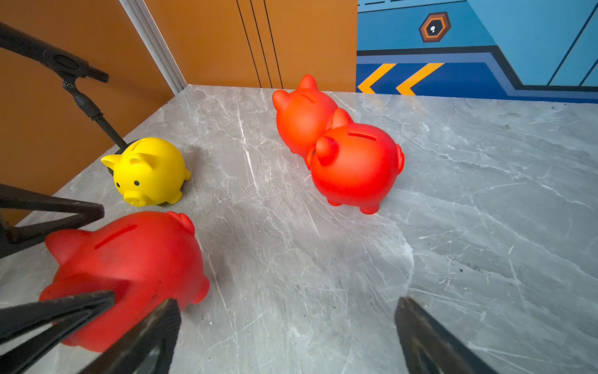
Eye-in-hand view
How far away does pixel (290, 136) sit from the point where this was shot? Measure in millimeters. 360 millimeters
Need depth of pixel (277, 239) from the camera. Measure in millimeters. 316 millimeters
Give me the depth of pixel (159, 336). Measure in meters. 0.080 meters
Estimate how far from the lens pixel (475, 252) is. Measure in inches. 10.4 inches
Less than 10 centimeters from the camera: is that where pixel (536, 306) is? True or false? false
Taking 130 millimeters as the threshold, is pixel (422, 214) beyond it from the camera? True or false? true
